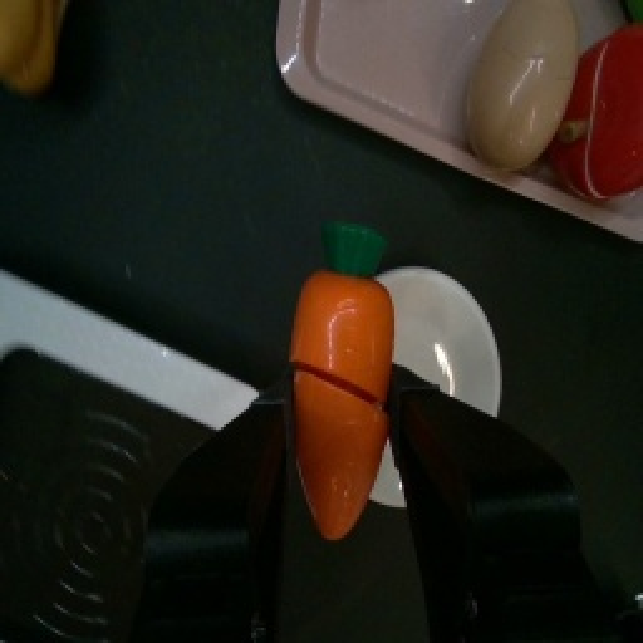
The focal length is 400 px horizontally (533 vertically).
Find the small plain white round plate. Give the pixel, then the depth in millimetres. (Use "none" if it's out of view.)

455,357, 223 millimeters

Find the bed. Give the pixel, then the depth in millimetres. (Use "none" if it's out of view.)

none

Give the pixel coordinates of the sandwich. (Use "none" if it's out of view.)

none

